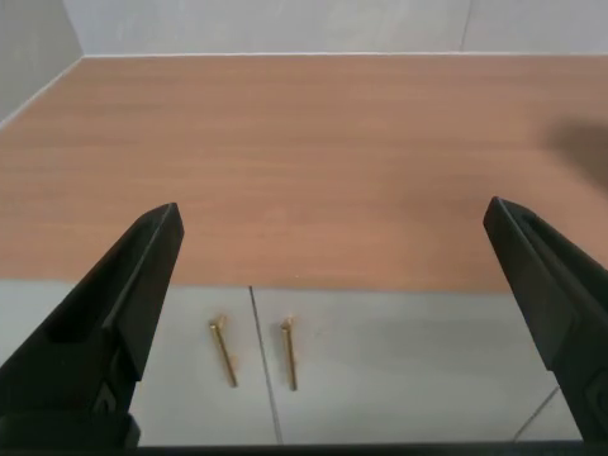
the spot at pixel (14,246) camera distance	0.450 m
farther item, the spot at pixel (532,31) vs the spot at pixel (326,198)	the spot at pixel (532,31)
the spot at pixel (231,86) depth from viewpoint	0.749 m
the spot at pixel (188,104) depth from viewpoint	0.697 m
